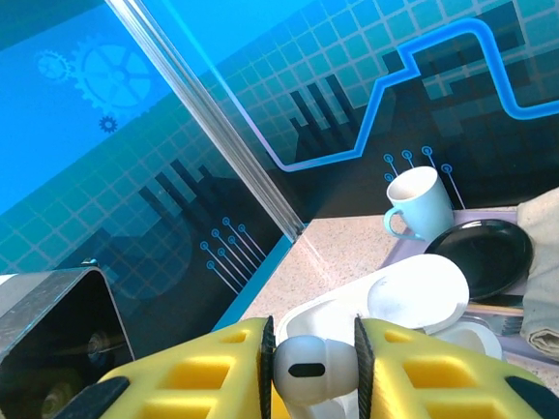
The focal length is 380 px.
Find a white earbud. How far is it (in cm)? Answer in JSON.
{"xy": [314, 368], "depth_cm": 8.2}
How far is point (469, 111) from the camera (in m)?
0.529
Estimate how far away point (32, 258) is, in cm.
58.9
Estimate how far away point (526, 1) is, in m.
0.412
